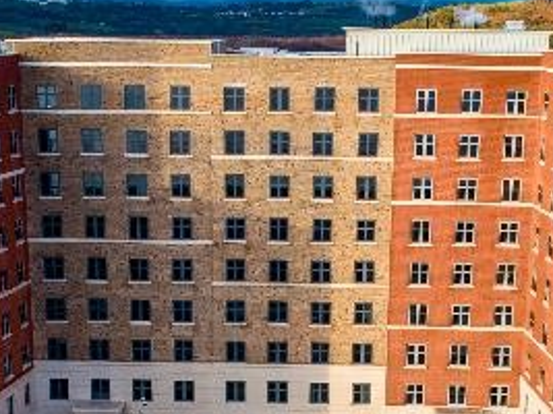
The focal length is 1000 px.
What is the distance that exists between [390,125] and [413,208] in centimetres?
606

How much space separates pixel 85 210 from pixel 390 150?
21970 millimetres

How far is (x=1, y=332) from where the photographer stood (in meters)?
69.4

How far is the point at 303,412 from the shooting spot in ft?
243

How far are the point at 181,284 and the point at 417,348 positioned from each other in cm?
1780

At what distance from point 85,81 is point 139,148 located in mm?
5729

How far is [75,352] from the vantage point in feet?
245

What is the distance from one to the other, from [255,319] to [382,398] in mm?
11115

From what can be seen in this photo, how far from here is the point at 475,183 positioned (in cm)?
7054

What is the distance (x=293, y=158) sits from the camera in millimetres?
71411

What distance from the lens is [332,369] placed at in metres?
73.3

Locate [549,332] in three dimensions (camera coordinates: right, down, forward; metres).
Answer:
(18.50, 8.44, 65.78)

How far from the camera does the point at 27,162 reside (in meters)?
72.3

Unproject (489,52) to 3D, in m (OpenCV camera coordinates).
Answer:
(15.60, -11.18, 72.53)

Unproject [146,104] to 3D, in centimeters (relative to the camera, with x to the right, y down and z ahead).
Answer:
(-886, -702, 7158)

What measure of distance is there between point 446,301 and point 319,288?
9246 millimetres

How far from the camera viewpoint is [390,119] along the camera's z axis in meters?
70.4

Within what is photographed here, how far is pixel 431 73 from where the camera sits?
6947 centimetres
